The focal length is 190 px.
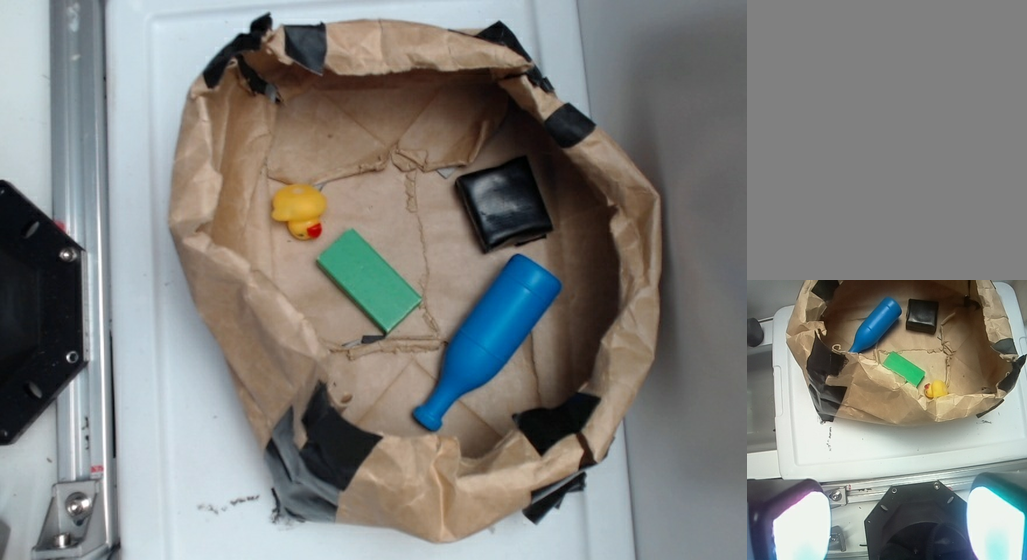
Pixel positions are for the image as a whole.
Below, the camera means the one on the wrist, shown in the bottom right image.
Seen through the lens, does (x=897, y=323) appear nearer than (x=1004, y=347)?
No

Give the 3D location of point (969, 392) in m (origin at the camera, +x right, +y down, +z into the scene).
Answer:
(0.125, -0.041, 0.287)

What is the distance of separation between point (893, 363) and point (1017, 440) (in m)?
0.222

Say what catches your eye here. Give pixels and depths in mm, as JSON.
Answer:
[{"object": "yellow duck", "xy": [936, 389], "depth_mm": 272}]

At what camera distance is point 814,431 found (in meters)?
0.298

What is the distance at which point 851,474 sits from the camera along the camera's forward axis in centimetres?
28.8

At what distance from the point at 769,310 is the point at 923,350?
28.7 cm

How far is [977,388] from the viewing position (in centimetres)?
28.6

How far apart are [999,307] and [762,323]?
0.374m

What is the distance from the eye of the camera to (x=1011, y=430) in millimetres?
283

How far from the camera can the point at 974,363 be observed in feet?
0.952

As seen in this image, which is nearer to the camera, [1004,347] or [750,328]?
[1004,347]

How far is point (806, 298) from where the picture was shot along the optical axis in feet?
0.649

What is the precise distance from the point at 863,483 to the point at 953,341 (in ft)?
0.848

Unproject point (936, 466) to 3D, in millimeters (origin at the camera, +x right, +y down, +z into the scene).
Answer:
(73, 69, 283)

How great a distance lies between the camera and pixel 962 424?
0.946 feet

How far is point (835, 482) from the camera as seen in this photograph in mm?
290

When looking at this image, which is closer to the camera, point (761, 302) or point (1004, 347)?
point (1004, 347)
